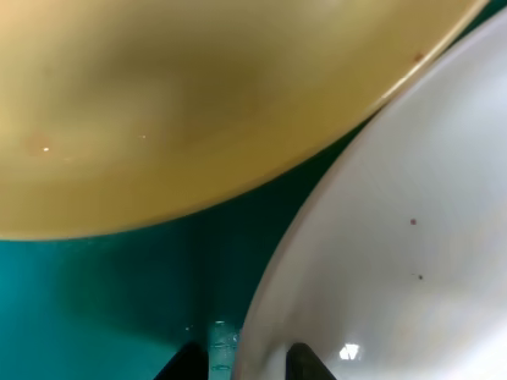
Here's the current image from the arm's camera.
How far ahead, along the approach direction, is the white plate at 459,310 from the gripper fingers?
8 millimetres.
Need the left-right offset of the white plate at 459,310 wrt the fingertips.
Right: 54 millimetres.
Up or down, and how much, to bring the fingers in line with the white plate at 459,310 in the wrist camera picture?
Up: 9 millimetres.
